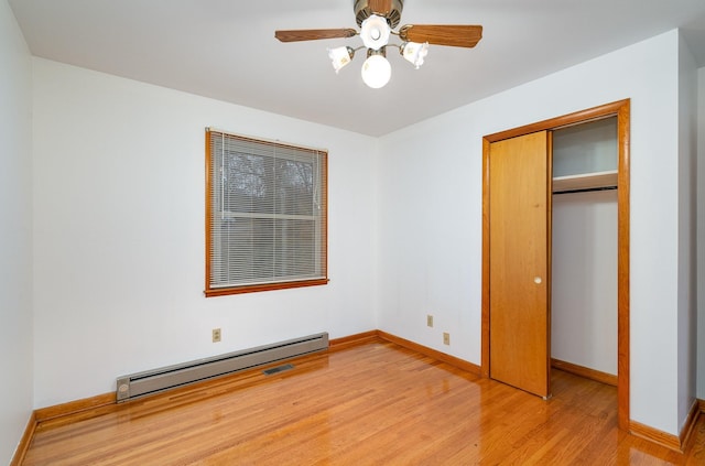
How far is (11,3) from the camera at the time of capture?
1782 mm

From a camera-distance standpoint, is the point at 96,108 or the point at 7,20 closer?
the point at 7,20

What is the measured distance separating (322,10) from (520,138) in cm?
188

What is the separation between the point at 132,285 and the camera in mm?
2662

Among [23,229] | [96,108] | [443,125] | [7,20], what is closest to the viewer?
[7,20]

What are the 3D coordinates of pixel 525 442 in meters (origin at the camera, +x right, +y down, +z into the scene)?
(1.07, 1.29, 2.09)

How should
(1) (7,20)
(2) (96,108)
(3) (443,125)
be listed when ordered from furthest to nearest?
(3) (443,125) > (2) (96,108) > (1) (7,20)

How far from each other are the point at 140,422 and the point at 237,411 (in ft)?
2.05

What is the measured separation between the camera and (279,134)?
346cm

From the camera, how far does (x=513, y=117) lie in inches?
112

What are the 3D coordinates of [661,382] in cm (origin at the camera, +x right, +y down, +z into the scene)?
(188, 91, 206)

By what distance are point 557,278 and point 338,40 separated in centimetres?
287

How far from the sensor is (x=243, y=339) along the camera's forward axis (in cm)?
321

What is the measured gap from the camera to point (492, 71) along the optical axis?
2514 millimetres

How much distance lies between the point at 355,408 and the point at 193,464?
1097 mm

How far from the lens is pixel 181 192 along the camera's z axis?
2887 mm

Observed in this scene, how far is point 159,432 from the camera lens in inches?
86.1

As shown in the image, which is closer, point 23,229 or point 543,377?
point 23,229

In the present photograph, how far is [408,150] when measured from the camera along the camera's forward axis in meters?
3.83

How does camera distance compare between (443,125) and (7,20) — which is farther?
(443,125)

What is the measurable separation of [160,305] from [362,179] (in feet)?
8.27

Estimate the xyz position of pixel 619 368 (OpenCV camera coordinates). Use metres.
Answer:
(1.76, 0.89, 2.23)

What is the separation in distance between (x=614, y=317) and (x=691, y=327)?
2.07ft
